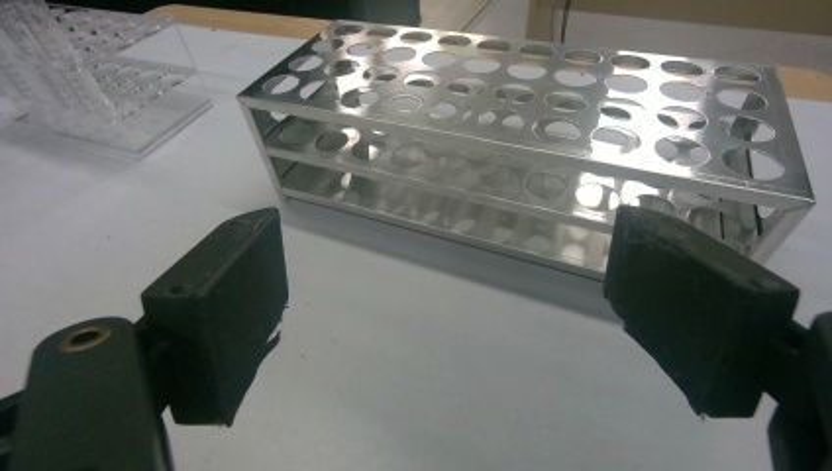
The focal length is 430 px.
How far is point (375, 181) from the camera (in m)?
0.259
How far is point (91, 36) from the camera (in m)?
0.297
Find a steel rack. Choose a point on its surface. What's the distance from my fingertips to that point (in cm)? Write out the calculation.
Where the fingertips would meet: pixel (449, 260), depth ≈ 11.2 cm
Steel rack: pixel (530, 148), depth ≈ 16.9 cm
Ahead = object depth − fingertip depth = 16.9 − 11.2 = 5.7 cm
Right of the fingertips ≈ 3.7 cm
Down from the fingertips ≈ -4.1 cm
Total distance = √(ahead² + right² + down²) = √(5.7² + 3.7² + (-4.1)²) = 7.9 cm
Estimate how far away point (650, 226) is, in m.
0.084
